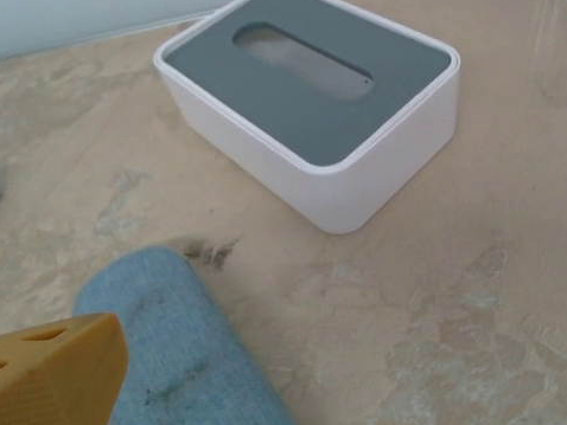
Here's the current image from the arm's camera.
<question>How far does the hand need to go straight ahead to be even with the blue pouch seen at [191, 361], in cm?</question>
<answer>Around 7.3 cm</answer>
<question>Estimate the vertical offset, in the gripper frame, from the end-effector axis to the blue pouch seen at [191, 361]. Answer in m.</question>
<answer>Down 0.093 m</answer>
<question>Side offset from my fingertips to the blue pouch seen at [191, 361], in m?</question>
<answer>Left 0.072 m</answer>
